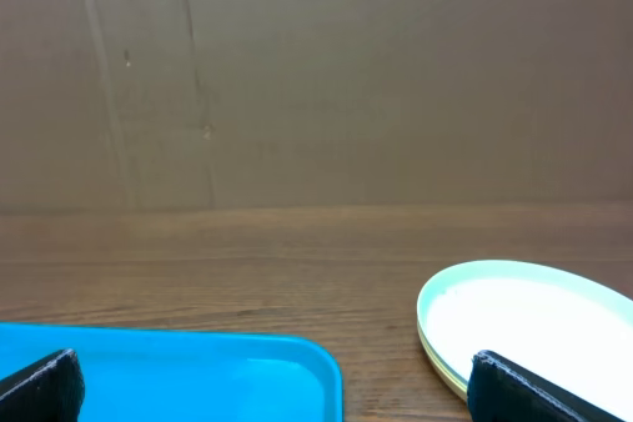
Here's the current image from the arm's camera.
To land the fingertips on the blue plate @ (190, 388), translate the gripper 7cm to the left, 18cm down and 16cm forward.
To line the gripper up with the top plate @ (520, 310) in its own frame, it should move 22cm to the right and 16cm down.
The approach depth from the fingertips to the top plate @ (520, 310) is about 23cm.
